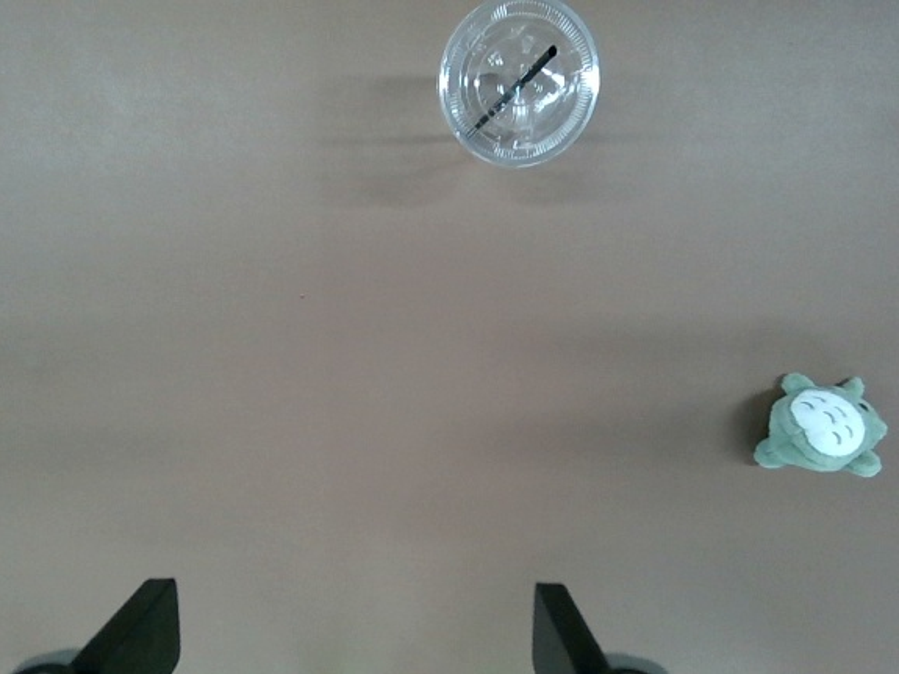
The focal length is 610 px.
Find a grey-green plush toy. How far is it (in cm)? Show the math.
Position in the image: (824, 426)
Endpoints: (818, 469), (825, 386)
Size in pixels = √((825 - 818)² + (469 - 386)²) = 83 px
Physical size ≈ 7.4 cm
Depth = focal length · physical size / size in pixels = 610 · 7.4 / 83 = 54.4 cm
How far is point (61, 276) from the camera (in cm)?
53.8
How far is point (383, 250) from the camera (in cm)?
53.2
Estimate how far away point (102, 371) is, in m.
0.561
